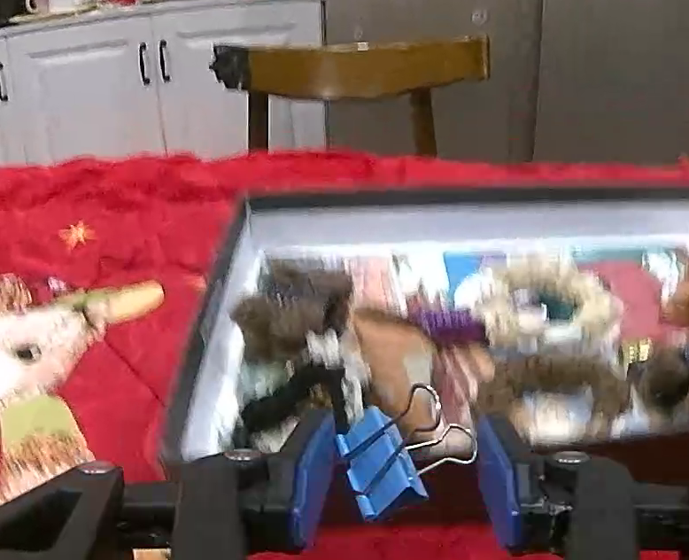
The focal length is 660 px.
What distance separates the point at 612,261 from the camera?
14.78 inches

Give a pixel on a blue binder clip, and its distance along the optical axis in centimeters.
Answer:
(383, 459), 15.3 centimeters

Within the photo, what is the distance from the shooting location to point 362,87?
1084 millimetres

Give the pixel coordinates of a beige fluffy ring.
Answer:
(541,295)

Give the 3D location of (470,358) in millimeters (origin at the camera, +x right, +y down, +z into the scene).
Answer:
(59, 37, 309)

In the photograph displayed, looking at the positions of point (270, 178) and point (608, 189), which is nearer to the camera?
point (608, 189)

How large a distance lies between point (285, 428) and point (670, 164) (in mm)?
1460

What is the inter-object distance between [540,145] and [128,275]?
3.961 ft

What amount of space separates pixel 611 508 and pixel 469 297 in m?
0.271

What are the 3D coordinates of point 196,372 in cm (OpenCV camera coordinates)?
(-6.3, 3.9, 27.6)

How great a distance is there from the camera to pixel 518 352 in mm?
290

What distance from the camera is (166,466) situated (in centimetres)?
22.1

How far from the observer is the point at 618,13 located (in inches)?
50.29

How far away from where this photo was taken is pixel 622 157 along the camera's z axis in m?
1.436

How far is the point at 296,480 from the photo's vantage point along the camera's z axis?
10.6 centimetres

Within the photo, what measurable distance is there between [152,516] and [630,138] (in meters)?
1.533

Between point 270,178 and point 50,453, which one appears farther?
point 270,178

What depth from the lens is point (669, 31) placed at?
1290 mm

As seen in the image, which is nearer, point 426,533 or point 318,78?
point 426,533
